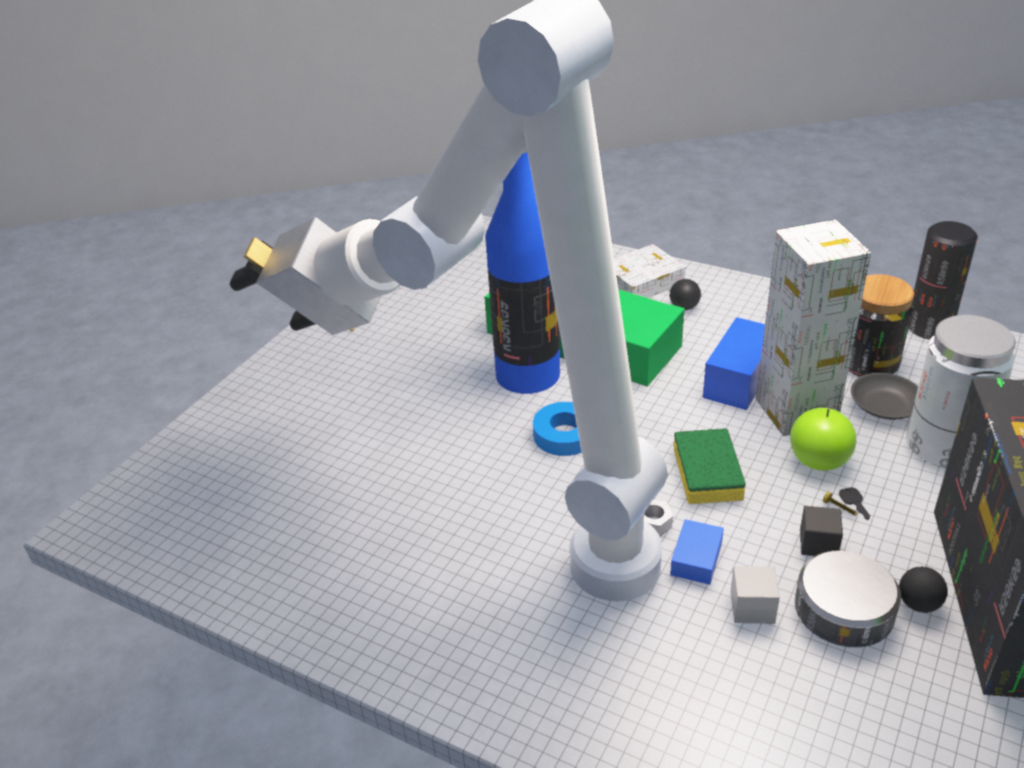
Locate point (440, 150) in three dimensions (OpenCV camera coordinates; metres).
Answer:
(-0.246, -0.804, 3.470)

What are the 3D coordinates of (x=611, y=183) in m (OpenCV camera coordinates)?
(0.334, -0.672, 3.379)

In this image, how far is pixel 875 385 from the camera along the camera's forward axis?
3.673 ft

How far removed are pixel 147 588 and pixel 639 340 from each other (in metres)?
0.571

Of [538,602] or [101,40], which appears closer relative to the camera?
[538,602]

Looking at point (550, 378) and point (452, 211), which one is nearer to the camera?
point (452, 211)

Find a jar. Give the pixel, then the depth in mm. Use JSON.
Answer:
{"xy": [951, 377], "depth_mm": 955}

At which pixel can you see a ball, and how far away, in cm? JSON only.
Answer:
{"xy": [923, 589], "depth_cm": 85.7}

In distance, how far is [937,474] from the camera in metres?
1.014

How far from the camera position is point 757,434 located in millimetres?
1076

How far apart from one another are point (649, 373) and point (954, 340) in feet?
1.064

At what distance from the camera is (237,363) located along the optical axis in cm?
266.9

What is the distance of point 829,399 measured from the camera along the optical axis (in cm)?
105.5

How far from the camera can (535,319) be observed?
109.0cm

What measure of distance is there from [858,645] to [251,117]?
289.9cm

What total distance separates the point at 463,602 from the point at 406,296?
0.527 metres

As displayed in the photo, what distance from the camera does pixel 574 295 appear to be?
2.449 feet

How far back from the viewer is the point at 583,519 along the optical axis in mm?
867

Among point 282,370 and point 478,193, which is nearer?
point 478,193
